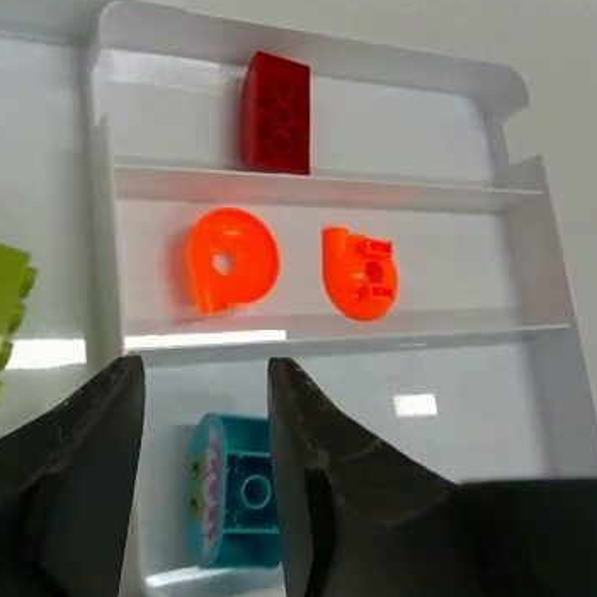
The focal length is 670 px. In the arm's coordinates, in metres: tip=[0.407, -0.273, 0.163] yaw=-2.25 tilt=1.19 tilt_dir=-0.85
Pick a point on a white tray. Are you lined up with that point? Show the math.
White tray: at (11, 85)
Going straight down, the gripper lands at: (90, 426)
Error right in the picture ≈ -0.046 m
Error up in the picture ≈ 0.154 m
Picture right, in the arm's axes = (cos(yaw), sin(yaw)) = (cos(-2.25), sin(-2.25)) = (-0.628, -0.778)
Picture up, in the arm's axes = (-sin(yaw), cos(yaw)) = (0.778, -0.628)
Move = error right × picture right + error up × picture up = -0.046 × (-0.628, -0.778) + 0.154 × (0.778, -0.628) = (0.149, -0.061) m
New position = tip + move = (0.407, -0.273) + (0.149, -0.061) = (0.556, -0.334) m
Length of the move = √(0.149² + (-0.061)²) = 0.161 m
Lined up (within 0.02 m)? 0.161 ≥ 0.02, so no
